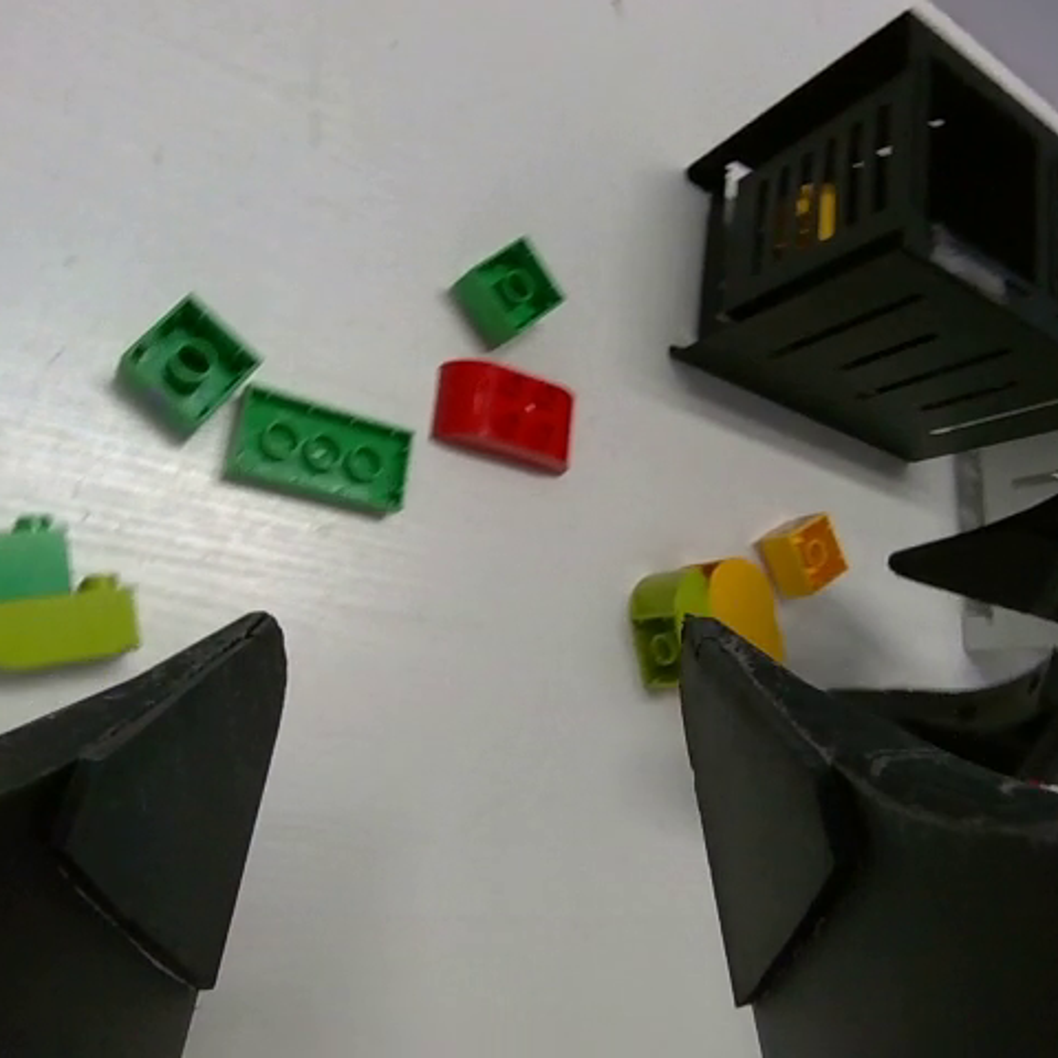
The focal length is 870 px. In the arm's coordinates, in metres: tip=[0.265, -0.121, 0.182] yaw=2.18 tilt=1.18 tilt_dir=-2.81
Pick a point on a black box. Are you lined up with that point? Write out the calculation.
Black box: pixel (902, 221)
Where the gripper would land, going straight down: (218, 676)
Error right in the picture: about 0.199 m
Error up in the picture: about 0.165 m
Picture right, in the arm's axes = (cos(yaw), sin(yaw)) = (cos(2.18), sin(2.18)) = (-0.572, 0.820)
Picture up, in the arm's axes = (-sin(yaw), cos(yaw)) = (-0.820, -0.572)
Move = error right * picture right + error up * picture up = 0.199 * (-0.572, 0.820) + 0.165 * (-0.820, -0.572) = (-0.249, 0.069) m
New position = tip + move = (0.265, -0.121) + (-0.249, 0.069) = (0.016, -0.052) m
Distance to move = sqrt((-0.249)^2 + 0.069^2) = 0.258 m
Lined up (within 0.02 m)? 0.258 >= 0.02, so no
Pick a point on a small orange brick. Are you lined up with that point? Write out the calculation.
Small orange brick: pixel (803, 556)
Where the gripper would land, going straight down: (218, 676)
Error right in the picture: about 0.267 m
Error up in the picture: about 0.063 m
Picture right, in the arm's axes = (cos(yaw), sin(yaw)) = (cos(2.18), sin(2.18)) = (-0.572, 0.820)
Picture up, in the arm's axes = (-sin(yaw), cos(yaw)) = (-0.820, -0.572)
Move = error right * picture right + error up * picture up = 0.267 * (-0.572, 0.820) + 0.063 * (-0.820, -0.572) = (-0.204, 0.183) m
New position = tip + move = (0.265, -0.121) + (-0.204, 0.183) = (0.061, 0.062) m
Distance to move = sqrt((-0.204)^2 + 0.183^2) = 0.274 m
Lined up (within 0.02 m)? 0.274 >= 0.02, so no
